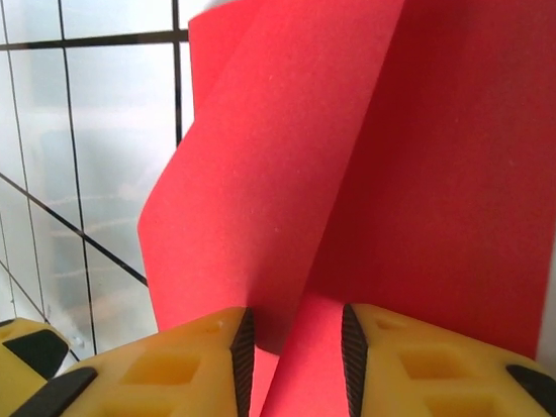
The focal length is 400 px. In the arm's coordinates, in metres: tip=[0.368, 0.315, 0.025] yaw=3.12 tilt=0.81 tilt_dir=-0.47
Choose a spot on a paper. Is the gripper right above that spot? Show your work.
Paper: at (452, 155)
Spot straight below the gripper: (298, 326)
Gap right in the picture ≈ 0.030 m
Gap up in the picture ≈ 0.041 m
Picture right, in the arm's axes = (cos(yaw), sin(yaw)) = (cos(3.12), sin(3.12)) = (-1.000, 0.022)
Picture up, in the arm's axes = (-sin(yaw), cos(yaw)) = (-0.022, -1.000)
Move = gap right × picture right + gap up × picture up = 0.030 × (-1.000, 0.022) + 0.041 × (-0.022, -1.000) = (-0.031, -0.040) m
Target = tip + move = (0.368, 0.315) + (-0.031, -0.040) = (0.337, 0.275) m
Length of the move = √((-0.031)² + (-0.040)²) = 0.051 m
Lined up (within 0.02 m)? 0.051 ≥ 0.02, so no
